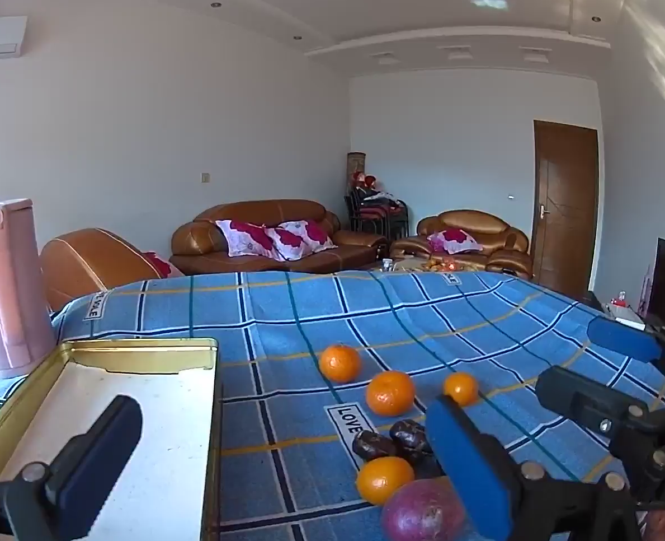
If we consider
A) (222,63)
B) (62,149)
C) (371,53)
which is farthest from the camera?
(371,53)

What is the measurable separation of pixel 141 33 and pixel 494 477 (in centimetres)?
320.5

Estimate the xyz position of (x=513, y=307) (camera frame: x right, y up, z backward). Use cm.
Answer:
(32.9, -5.9, -55.2)

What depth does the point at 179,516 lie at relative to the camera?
165 millimetres

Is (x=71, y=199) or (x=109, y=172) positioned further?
(x=109, y=172)

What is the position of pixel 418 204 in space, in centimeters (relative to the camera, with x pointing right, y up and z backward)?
(116.0, 87.9, -441.8)

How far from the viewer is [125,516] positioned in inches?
5.98

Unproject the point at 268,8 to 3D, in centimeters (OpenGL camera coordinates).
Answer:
(-49.7, 257.9, -257.3)

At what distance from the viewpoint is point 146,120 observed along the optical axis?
2.271 m

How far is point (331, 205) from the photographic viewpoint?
451.3 cm

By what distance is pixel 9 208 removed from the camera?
264mm

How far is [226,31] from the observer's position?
2.705m

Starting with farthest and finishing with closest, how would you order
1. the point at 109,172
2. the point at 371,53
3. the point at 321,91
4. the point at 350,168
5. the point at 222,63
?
the point at 350,168
the point at 321,91
the point at 371,53
the point at 222,63
the point at 109,172

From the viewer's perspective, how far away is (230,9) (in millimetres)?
2484

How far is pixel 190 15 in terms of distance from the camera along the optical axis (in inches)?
91.53

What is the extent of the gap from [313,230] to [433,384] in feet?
9.772

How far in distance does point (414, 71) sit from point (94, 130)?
13.035ft

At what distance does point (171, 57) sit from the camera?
2.304 meters

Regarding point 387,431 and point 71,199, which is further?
point 71,199

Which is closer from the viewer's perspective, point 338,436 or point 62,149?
point 338,436

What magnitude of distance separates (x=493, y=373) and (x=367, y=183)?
4.184 metres

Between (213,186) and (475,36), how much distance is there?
10.623 feet

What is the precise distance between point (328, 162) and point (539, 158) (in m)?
2.777
